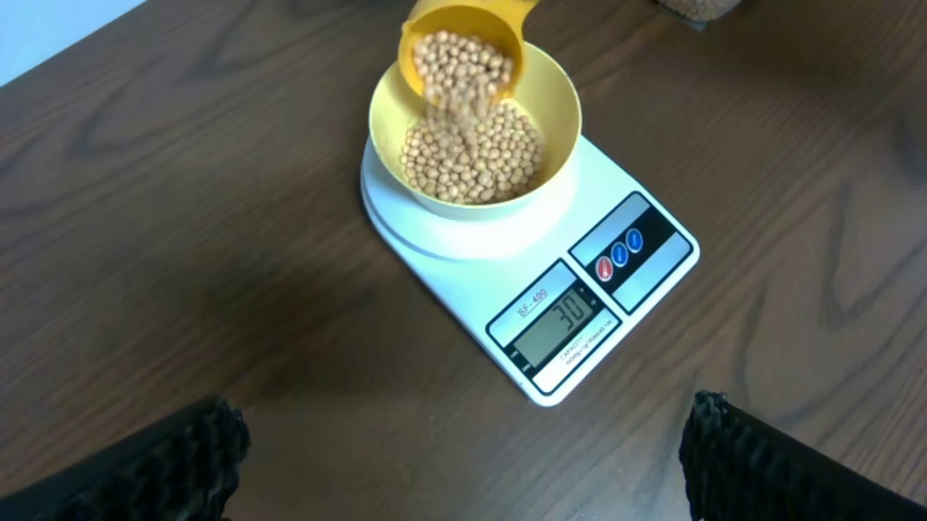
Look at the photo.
Q: Measured only along the gripper's pointing direction, how far away from the fingertips is the scoop at (478, 23)? Use a full sentence.
A: The forward distance from the fingertips along the tool axis to the scoop at (478, 23) is 19.8 cm.
Q: hmm, the scale at (552, 275)... left of my hand or right? Use a full sentence.
A: The scale at (552, 275) lies to the gripper's right.
Q: How far must I translate sideways so my jaws align with the scoop at (478, 23)? Use a full sentence.
A: To be in line with the scoop at (478, 23), the fingertips should slide 0.6 cm right.
